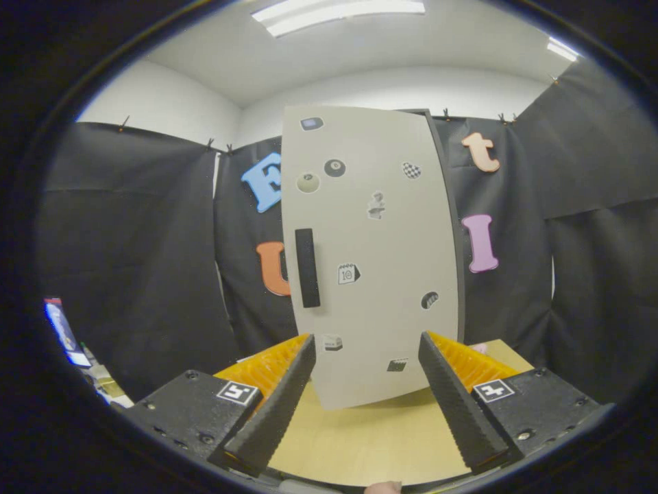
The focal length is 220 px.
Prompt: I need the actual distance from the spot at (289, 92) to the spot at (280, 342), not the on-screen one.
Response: 230.8 cm

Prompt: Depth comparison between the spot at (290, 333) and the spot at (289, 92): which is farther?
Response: The spot at (289, 92)

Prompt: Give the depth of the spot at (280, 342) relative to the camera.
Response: 106.9 cm

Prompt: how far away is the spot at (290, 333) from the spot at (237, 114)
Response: 229.0 cm

